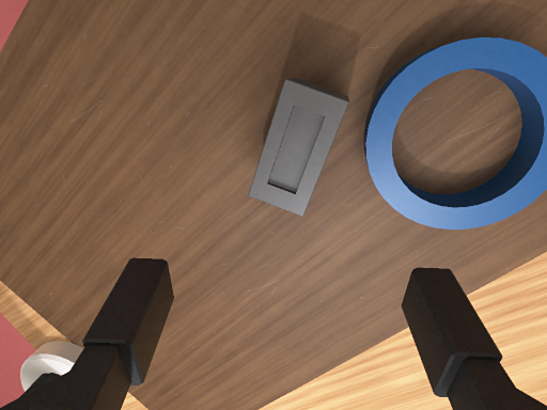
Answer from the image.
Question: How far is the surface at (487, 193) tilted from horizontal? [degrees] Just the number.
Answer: 90

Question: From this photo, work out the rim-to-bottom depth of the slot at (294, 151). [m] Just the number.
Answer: 0.003

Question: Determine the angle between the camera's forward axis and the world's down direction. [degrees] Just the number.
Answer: 23

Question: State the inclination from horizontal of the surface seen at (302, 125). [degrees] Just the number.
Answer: 0

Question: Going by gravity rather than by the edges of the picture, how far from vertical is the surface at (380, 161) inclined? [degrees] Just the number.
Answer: 90

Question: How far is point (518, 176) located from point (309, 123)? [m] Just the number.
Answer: 0.123

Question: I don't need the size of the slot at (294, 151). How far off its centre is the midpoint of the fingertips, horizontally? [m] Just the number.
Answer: 0.018

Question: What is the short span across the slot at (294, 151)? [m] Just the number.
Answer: 0.017

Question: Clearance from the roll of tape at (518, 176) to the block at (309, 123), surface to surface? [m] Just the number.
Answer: 0.015

